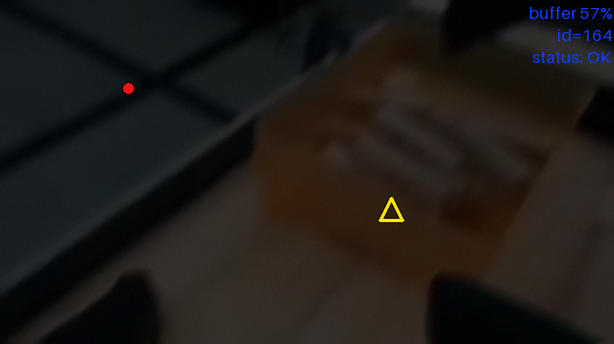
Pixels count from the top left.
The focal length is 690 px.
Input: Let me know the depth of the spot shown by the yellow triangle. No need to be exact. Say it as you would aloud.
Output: Forty-six centimetres.
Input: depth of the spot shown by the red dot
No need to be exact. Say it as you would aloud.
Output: Two hundred seven centimetres.
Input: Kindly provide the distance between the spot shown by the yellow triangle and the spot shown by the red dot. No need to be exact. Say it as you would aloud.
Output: One hundred seventy-five centimetres.
